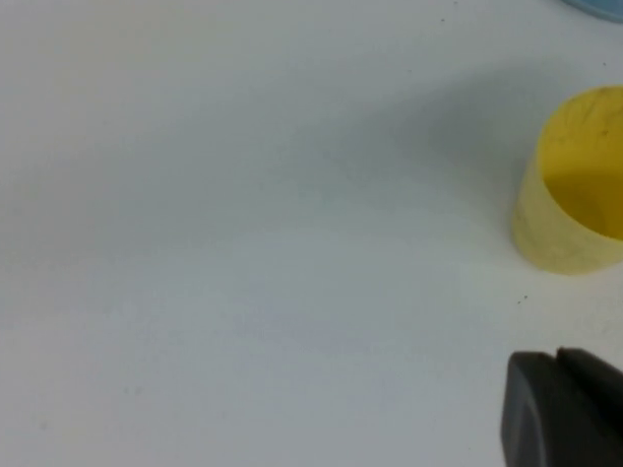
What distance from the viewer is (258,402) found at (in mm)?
323

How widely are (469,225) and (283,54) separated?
162 mm

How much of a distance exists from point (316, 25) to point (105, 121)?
148 millimetres

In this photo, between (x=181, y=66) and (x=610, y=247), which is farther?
(x=181, y=66)

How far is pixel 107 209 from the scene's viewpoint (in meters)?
0.37

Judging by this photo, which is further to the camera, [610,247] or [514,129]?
[514,129]

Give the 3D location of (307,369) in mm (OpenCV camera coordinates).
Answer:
(-2, 72, 328)

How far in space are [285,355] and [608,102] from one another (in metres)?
0.20

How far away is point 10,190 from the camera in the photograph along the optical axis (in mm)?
375

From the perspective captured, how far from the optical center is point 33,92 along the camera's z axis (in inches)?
15.72

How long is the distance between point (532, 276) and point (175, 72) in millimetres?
250

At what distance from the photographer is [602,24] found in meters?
0.40

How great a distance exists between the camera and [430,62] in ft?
1.28

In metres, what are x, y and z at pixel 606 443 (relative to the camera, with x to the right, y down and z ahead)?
(0.038, 0.027, 0.080)

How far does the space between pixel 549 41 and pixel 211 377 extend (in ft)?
0.95

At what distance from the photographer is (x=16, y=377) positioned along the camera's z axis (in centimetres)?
33.4

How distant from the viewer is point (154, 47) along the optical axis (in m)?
0.41

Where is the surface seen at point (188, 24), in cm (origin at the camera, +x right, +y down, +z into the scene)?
(-8.1, -13.7, 41.0)

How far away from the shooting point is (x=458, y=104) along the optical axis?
14.94 inches

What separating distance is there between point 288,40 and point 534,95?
15.8cm
